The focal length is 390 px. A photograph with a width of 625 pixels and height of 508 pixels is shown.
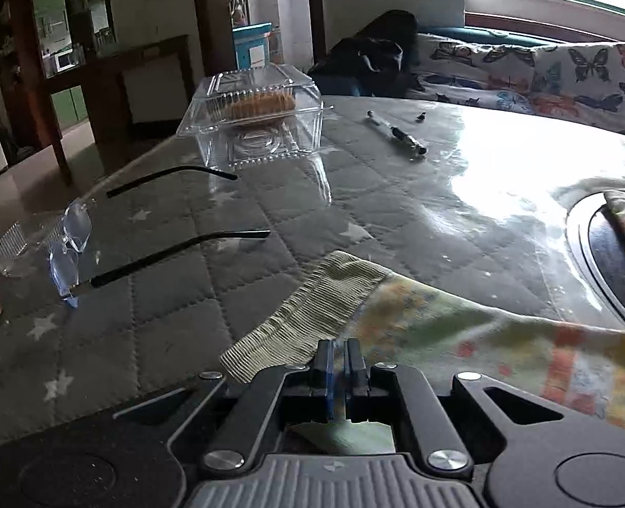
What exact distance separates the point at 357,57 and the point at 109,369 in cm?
142.0

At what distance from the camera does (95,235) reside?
286 mm

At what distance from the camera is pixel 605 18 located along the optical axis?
161.2cm

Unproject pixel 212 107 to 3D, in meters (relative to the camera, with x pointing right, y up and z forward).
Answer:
(-0.095, 0.136, 0.331)

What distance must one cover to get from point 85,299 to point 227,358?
0.419ft

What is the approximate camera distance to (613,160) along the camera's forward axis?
337mm

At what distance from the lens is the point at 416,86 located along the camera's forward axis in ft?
5.205

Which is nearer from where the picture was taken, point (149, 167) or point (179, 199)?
point (179, 199)

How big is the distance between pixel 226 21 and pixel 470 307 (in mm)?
2652

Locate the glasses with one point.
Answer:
(70,245)

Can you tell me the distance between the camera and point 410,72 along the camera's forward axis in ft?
5.417

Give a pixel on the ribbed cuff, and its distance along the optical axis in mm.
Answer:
(303, 313), 196 mm

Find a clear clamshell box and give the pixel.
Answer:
(254, 116)

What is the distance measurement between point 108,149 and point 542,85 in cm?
295.5

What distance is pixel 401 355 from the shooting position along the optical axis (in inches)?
6.66

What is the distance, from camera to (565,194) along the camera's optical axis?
281mm

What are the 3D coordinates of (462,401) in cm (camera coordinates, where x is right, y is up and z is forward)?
(3.6, -3.6, 8.4)

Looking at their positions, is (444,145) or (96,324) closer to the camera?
(96,324)

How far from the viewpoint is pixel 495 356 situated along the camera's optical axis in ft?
0.518

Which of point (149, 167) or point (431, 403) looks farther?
point (149, 167)

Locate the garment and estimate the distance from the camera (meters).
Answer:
(514, 349), 0.159 meters
